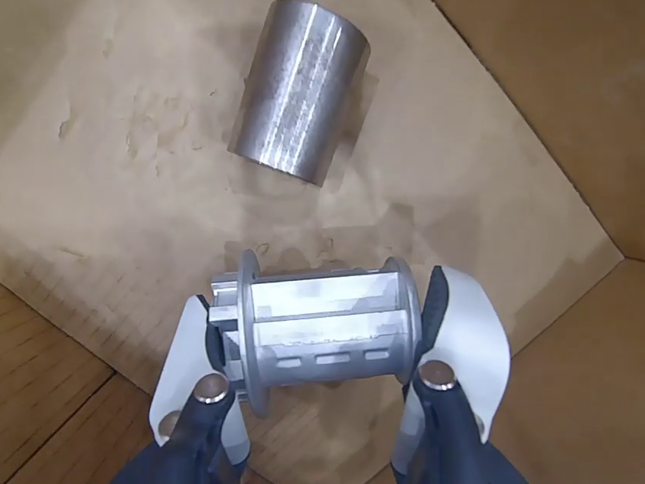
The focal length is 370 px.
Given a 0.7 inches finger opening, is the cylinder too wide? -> yes
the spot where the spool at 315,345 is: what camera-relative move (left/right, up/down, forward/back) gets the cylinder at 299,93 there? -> 0.3 inches right, 3.2 inches down, 0.7 inches back
